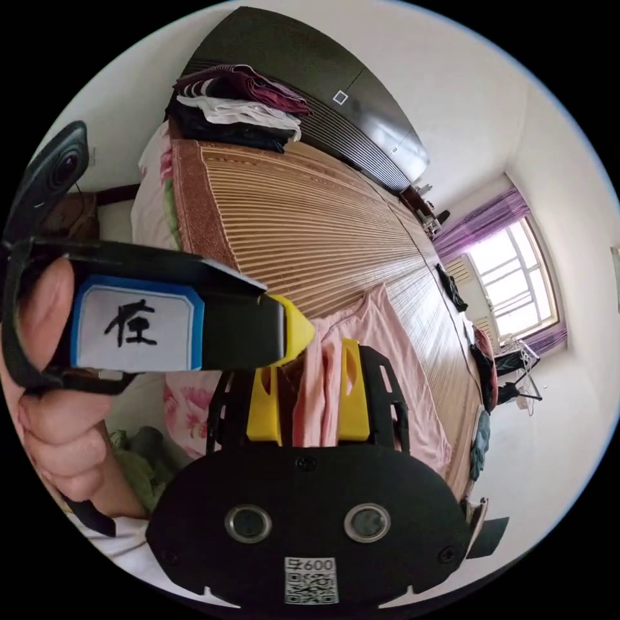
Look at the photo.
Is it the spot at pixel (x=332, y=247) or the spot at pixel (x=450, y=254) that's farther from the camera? spot at pixel (x=450, y=254)
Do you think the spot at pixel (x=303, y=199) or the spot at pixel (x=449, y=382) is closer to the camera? spot at pixel (x=303, y=199)
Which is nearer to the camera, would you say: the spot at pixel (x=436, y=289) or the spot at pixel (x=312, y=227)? spot at pixel (x=312, y=227)
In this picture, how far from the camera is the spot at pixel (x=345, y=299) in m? 0.431
